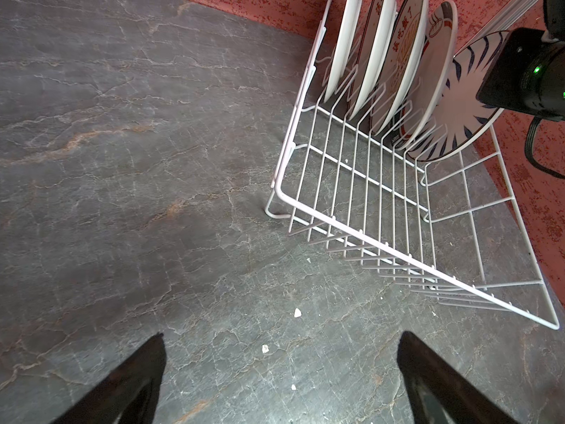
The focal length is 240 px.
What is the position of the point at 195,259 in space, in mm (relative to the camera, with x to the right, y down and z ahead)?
(-87, 45, 241)

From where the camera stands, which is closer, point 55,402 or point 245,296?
point 55,402

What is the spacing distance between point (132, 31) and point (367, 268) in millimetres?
428

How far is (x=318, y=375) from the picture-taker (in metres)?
0.246

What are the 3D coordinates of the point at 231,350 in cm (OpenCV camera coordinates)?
(-4.8, 12.1, 22.3)

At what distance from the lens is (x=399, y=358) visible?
3.76 inches

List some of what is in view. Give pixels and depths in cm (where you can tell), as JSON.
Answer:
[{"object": "orange sunburst plate", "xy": [405, 62]}, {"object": "striped plate", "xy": [460, 110], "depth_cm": 36.6}]

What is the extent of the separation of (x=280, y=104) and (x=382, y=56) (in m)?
0.154

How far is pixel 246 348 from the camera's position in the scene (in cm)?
22.9

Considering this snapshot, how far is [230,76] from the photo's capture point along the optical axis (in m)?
0.360

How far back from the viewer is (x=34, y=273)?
0.610ft

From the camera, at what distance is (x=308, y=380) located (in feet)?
0.790

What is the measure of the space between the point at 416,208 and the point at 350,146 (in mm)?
153

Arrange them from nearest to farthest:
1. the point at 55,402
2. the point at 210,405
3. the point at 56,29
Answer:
1. the point at 55,402
2. the point at 210,405
3. the point at 56,29

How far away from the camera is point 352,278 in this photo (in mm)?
308

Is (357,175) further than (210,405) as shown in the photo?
Yes

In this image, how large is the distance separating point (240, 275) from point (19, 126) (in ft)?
0.797

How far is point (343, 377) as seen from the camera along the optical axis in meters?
0.256
